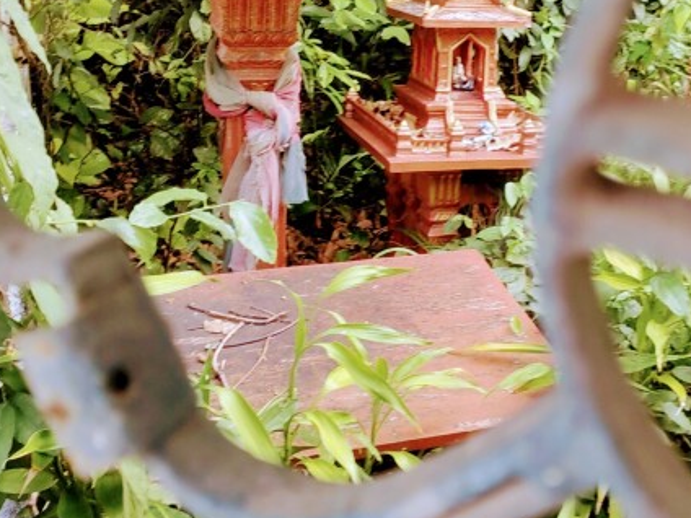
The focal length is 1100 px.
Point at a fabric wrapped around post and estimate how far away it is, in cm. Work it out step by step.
Position in the image: (261, 142)
Edge pixels: (214, 41), (255, 266)
Size in the image = √((255 − 214)² + (266 − 41)²) = 229 px
Actual size ≈ 62.2 cm
Depth = focal length × actual size ÷ size in the image = 1100 × 62.2 ÷ 229 = 298.8 cm
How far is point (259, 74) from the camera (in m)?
2.98
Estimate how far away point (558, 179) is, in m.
0.97
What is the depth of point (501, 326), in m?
2.24
